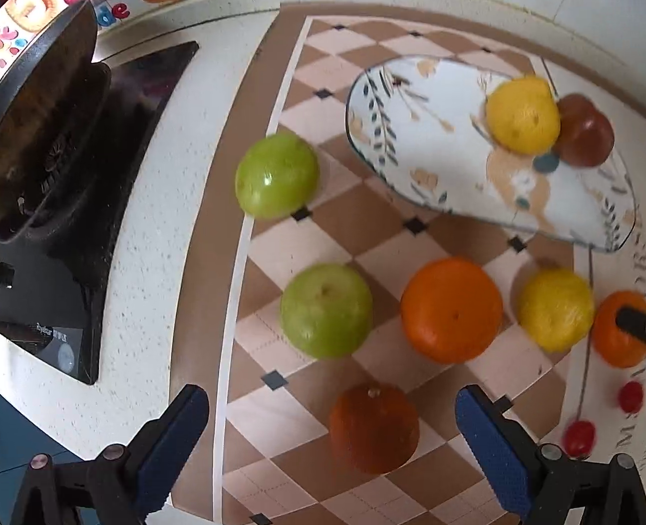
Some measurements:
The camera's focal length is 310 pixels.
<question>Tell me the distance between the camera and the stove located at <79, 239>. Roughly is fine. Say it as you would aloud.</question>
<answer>twenty-four centimetres</answer>
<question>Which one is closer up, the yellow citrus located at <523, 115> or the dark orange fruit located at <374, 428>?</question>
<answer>the dark orange fruit</answer>
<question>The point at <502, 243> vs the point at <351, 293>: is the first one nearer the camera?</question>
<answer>nope</answer>
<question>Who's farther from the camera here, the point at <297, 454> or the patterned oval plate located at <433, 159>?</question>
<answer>the patterned oval plate located at <433, 159></answer>
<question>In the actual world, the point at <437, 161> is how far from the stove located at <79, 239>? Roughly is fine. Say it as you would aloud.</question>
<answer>thirty-four centimetres</answer>
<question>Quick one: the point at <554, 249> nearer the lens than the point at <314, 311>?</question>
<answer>nope</answer>
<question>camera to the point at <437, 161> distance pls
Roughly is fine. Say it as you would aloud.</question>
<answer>twenty-one centimetres</answer>
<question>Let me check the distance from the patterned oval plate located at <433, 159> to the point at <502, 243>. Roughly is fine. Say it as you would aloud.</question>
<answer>eight centimetres</answer>
